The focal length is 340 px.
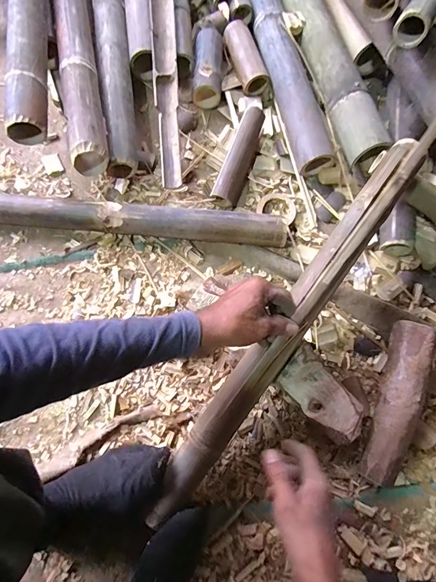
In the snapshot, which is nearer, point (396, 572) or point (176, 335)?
point (176, 335)

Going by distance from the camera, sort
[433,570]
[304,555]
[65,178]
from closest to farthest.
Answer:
[304,555] → [433,570] → [65,178]

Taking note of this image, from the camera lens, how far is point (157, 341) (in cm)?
35.2

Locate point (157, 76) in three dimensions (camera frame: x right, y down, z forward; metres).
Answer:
(-0.113, -0.397, 0.627)

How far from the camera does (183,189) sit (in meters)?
0.65

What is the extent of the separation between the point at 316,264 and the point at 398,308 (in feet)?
0.69

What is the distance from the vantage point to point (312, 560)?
1.094 ft

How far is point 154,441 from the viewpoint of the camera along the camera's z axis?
541 mm

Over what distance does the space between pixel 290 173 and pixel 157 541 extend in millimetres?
642

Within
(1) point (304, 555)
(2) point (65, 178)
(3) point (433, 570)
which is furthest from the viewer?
(2) point (65, 178)

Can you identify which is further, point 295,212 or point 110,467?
point 295,212

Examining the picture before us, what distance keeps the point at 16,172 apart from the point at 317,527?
746mm

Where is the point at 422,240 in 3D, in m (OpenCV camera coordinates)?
(0.375, -0.093, 0.620)

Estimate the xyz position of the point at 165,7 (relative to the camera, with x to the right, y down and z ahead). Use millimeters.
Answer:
(-103, -556, 664)

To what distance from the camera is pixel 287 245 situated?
0.62 metres

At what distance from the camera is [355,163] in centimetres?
62.8

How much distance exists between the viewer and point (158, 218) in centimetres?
58.0

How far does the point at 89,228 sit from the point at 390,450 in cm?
59.6

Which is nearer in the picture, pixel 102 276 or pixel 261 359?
pixel 261 359

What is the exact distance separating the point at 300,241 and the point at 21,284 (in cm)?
50.9

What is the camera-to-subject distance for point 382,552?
50.7 cm

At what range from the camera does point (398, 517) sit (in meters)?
0.52

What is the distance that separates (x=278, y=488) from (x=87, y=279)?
445 mm
